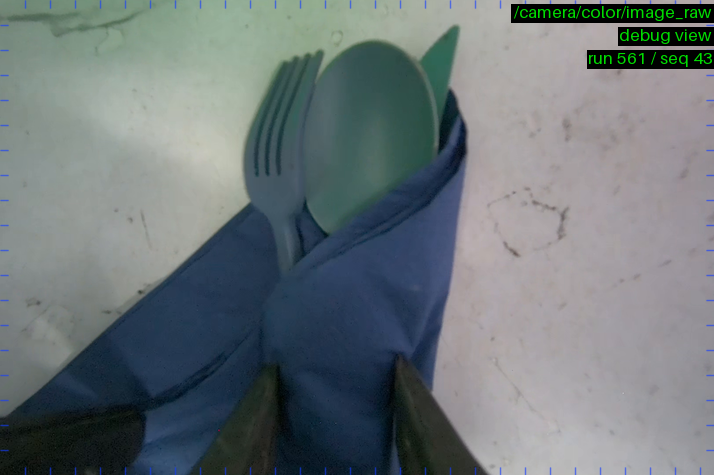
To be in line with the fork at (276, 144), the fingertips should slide 15 mm left.
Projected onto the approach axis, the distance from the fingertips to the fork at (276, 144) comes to 22 mm.
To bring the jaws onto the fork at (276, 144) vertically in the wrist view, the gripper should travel 65 mm up.
